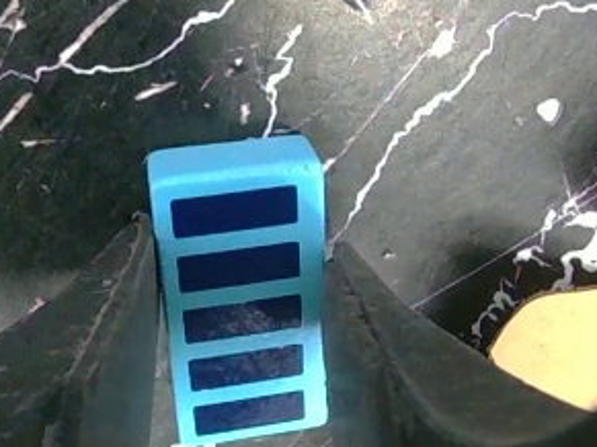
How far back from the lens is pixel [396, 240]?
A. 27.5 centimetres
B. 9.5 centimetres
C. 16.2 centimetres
C.
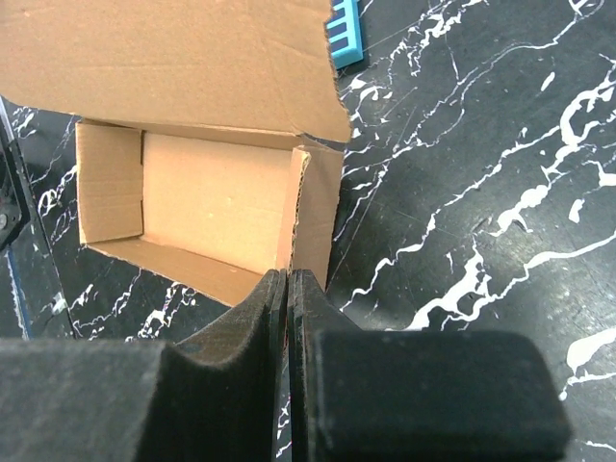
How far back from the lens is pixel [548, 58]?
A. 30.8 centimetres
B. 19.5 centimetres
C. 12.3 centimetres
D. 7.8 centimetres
B.
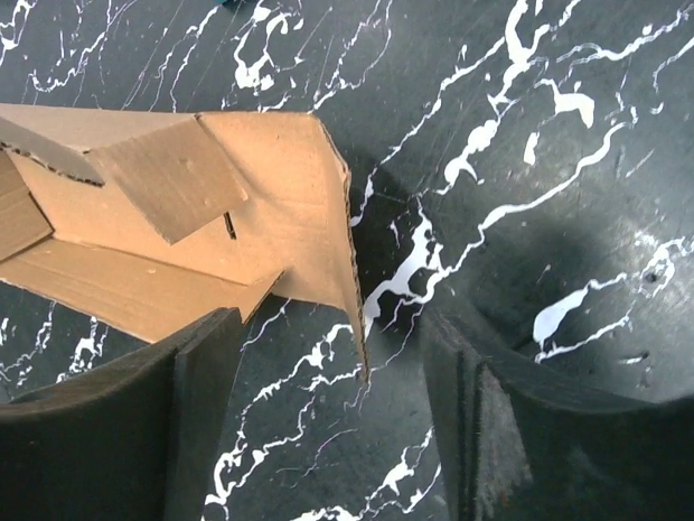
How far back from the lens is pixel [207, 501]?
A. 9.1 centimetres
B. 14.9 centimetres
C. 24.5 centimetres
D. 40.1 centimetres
A.
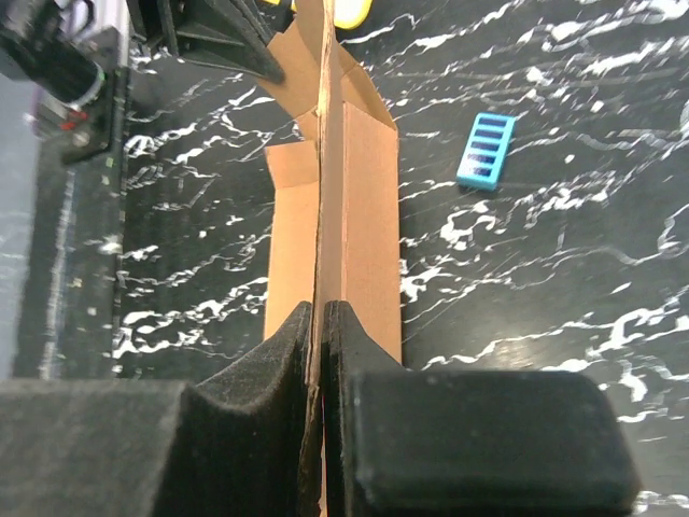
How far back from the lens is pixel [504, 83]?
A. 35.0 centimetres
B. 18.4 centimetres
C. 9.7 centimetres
A.
